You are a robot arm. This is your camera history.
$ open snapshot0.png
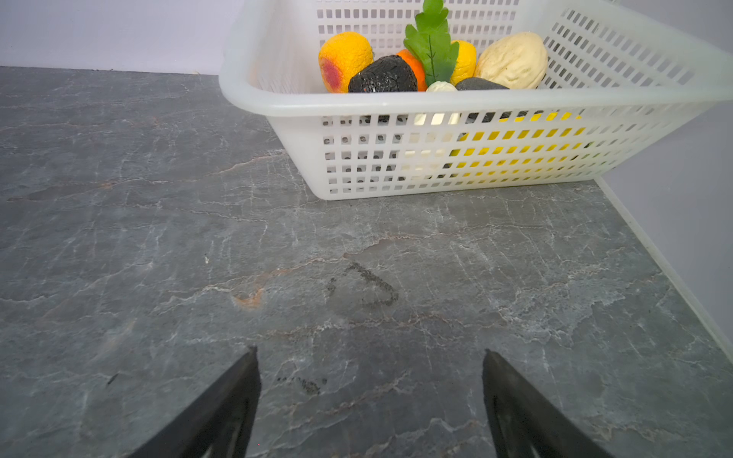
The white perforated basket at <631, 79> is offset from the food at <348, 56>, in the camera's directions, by 26.7cm right, 3.6cm down and 2.8cm back.
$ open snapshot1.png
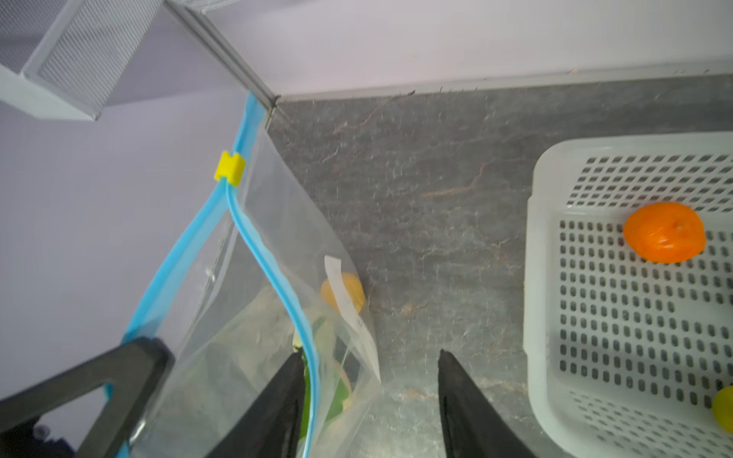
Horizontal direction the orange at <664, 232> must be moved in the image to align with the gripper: left.
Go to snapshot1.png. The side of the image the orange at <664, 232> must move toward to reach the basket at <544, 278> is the left.
